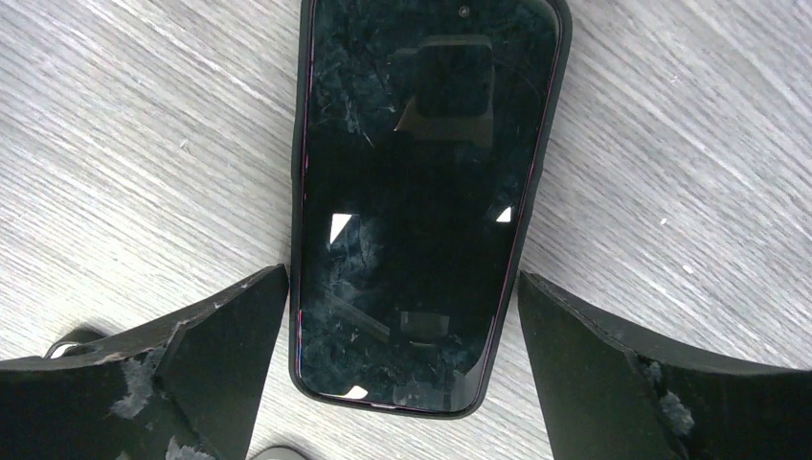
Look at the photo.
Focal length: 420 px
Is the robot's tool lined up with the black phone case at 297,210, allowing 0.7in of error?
no
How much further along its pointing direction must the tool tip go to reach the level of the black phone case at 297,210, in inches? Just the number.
0.3
